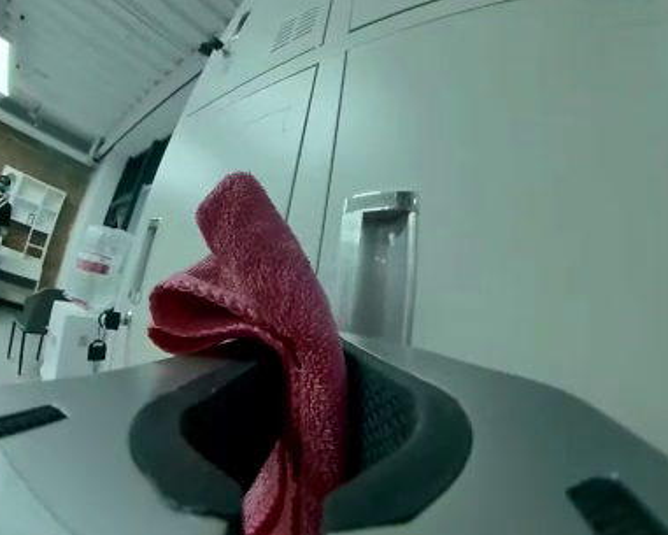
Query: Which is further into the scene, the point at (216, 279) or the point at (465, 85)?
Result: The point at (465, 85)
Query: I need to know which of the point at (505, 183) and the point at (104, 197) is farther from the camera.
Result: The point at (104, 197)
Query: What distance is the point at (234, 46) from the camera at? Roughly is fine.
Result: 325 mm
Query: Which of the point at (533, 185) and the point at (334, 192) is the camera farther from?
Result: The point at (334, 192)
Query: How far off is the point at (533, 185) from the point at (465, 85)? Roughly is fine.
Result: 76 mm
